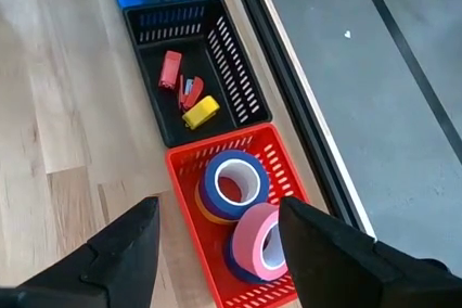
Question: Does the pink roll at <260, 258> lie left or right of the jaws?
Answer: right

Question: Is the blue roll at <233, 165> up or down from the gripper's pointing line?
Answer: down

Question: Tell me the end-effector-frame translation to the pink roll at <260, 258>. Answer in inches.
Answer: 1.9 inches to the right, 5.0 inches down, 5.5 inches forward

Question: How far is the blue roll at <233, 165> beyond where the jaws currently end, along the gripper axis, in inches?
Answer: 8.1 inches

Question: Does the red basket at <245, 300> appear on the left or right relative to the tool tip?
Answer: right

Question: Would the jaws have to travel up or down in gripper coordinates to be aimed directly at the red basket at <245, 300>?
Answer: down

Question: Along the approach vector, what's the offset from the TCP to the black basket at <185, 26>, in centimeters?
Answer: 33.2 centimeters

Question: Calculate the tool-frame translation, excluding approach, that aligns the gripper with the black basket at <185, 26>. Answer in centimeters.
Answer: 1.5 centimeters to the left, 4.7 centimeters up

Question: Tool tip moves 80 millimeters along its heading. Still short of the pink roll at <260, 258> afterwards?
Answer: yes

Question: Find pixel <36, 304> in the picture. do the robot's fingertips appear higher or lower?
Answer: higher

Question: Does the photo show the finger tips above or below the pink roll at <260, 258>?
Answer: above

